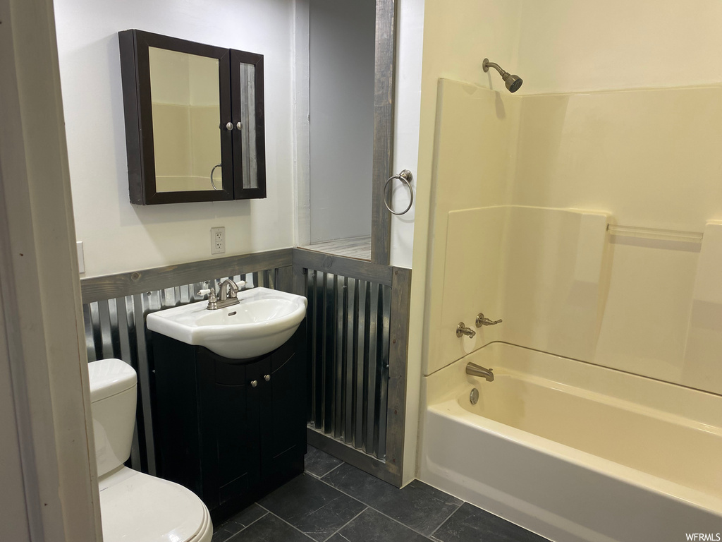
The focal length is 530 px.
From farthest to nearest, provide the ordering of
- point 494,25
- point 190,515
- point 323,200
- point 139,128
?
point 323,200 > point 494,25 > point 139,128 > point 190,515

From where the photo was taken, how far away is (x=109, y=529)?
1.52 meters

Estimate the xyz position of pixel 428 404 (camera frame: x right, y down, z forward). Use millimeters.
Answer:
(298, 591, 2338)

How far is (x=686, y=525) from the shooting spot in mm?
1714

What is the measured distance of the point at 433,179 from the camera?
2.15 metres

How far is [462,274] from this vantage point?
2377 millimetres

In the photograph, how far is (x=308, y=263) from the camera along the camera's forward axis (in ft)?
8.46

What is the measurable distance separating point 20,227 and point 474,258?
85.0 inches

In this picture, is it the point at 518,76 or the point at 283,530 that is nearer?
the point at 283,530

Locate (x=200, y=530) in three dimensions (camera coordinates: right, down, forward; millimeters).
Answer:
(-467, 754, 1537)

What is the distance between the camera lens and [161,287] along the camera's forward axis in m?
2.12

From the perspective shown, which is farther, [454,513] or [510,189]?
[510,189]

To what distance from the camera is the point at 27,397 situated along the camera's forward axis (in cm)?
46

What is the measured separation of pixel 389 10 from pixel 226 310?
4.39 feet

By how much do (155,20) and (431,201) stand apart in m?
1.26

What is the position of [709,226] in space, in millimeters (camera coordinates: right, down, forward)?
(1370, -176, 2076)

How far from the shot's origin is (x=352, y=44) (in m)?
2.82

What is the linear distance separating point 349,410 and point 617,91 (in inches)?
73.1

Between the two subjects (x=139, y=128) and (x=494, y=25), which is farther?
(x=494, y=25)

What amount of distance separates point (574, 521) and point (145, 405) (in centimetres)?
173

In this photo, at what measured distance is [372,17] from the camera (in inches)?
115

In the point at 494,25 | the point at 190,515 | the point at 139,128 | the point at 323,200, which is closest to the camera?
the point at 190,515

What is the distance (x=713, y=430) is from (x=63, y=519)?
7.96ft
